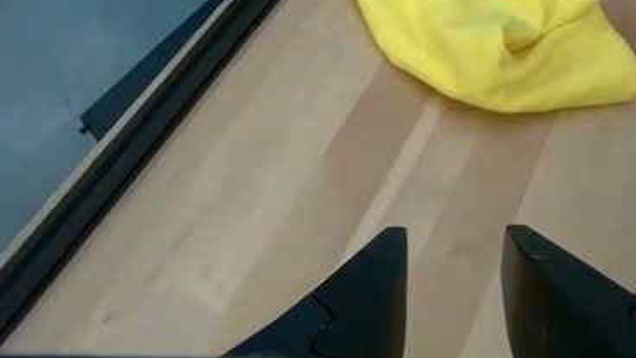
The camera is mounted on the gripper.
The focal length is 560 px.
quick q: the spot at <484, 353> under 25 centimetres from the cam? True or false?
False
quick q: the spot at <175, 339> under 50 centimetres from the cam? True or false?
True
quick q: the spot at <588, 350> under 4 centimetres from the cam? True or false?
False
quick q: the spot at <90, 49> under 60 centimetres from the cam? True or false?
False
